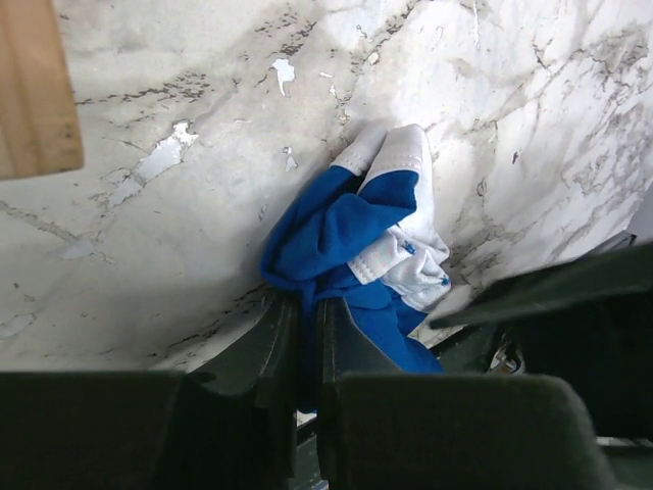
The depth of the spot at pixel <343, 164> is 13.5 cm.
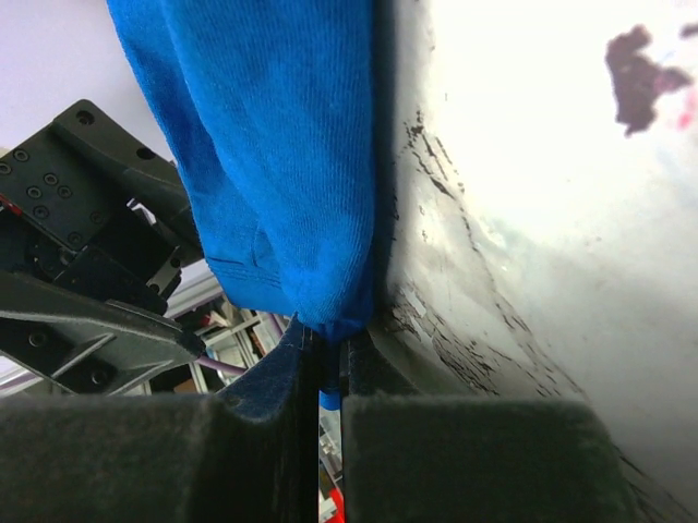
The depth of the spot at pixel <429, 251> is 7.8 cm.
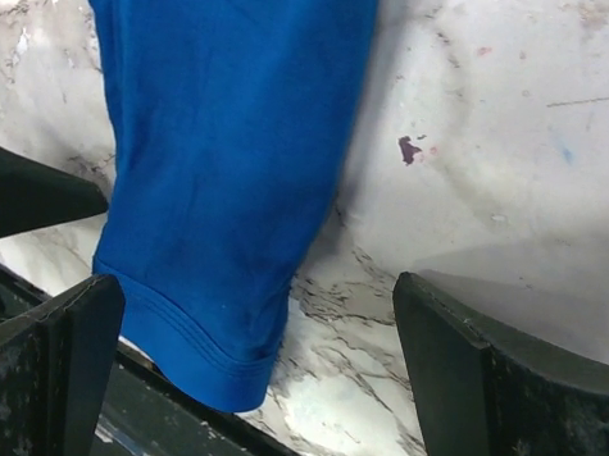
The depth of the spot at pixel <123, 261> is 18.4 cm.
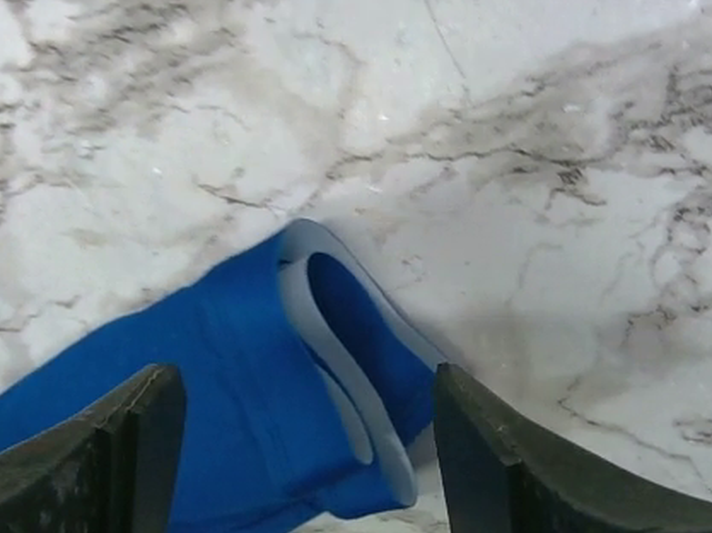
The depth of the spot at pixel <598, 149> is 18.4 cm.
